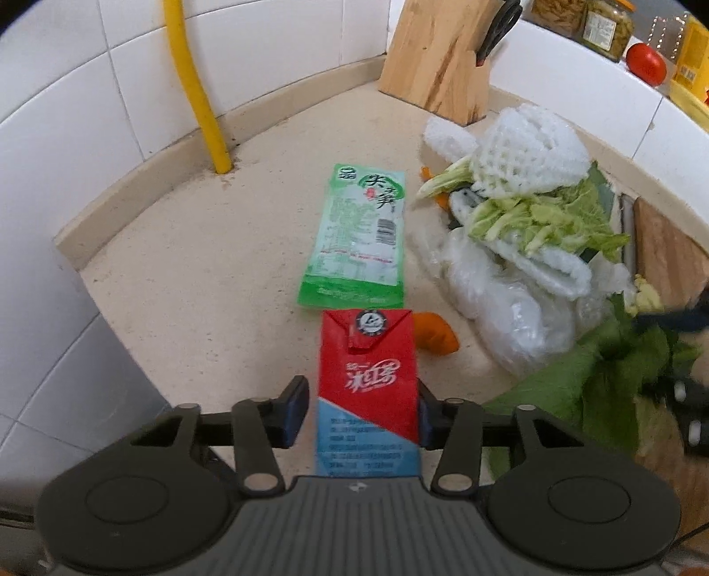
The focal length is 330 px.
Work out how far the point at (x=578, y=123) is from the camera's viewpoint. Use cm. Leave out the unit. 35.9
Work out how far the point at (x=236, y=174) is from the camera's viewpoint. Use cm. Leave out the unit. 30.4
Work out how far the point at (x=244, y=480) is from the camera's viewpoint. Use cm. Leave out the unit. 6.1
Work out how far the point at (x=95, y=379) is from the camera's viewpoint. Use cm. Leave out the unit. 32.4
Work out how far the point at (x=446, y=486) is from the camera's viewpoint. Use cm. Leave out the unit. 6.1
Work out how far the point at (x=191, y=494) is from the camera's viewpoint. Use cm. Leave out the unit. 5.3
